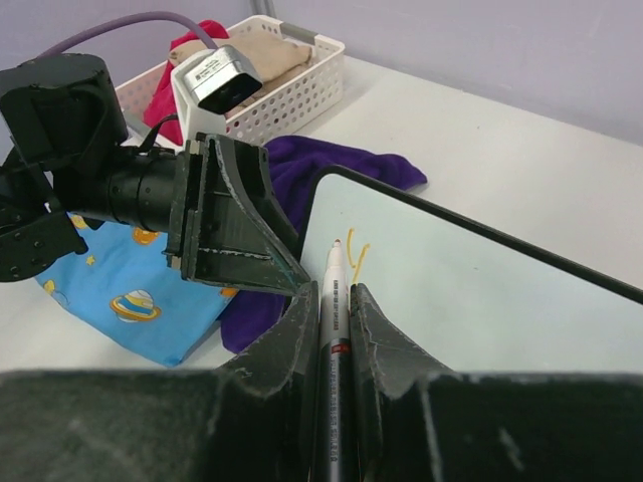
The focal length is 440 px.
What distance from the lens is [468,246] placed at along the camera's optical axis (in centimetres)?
23.6

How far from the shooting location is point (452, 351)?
253 millimetres

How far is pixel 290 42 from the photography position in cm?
65.7

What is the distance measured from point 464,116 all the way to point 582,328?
461 millimetres

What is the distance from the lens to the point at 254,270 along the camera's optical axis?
30.3 cm

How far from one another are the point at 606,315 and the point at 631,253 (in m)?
0.294

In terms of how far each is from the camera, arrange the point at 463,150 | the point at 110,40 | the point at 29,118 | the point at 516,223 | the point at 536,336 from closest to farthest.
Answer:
the point at 536,336 < the point at 29,118 < the point at 516,223 < the point at 463,150 < the point at 110,40

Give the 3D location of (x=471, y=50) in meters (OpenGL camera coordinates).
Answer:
(0.215, 0.271, -0.608)

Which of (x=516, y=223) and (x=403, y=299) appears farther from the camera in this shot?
(x=516, y=223)

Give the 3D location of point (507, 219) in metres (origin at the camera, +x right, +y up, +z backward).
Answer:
(0.210, 0.024, -0.479)

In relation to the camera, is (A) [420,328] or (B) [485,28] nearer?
(A) [420,328]

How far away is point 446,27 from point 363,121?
0.176m

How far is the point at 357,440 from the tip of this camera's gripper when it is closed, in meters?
0.067

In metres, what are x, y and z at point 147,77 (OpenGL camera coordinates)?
(-0.253, 0.238, -0.641)

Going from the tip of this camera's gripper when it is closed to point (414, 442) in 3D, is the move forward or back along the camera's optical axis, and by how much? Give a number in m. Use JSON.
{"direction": "back", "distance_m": 0.110}

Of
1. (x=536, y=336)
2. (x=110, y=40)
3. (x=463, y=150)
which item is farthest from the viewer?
(x=110, y=40)

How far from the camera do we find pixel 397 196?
0.851 feet

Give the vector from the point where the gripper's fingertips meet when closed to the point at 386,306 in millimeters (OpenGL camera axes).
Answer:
(37, -25, -128)

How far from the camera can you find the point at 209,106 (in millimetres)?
302

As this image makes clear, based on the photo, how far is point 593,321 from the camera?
203mm

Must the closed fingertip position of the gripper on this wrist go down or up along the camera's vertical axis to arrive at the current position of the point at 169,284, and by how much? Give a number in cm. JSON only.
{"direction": "down", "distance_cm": 2.9}

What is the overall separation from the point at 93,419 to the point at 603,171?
0.598 metres

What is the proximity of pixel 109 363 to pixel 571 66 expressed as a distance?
635mm

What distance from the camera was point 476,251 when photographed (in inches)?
9.21

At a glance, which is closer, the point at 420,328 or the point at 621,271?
the point at 420,328

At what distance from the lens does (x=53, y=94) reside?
0.261 m

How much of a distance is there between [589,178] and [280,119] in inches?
15.66
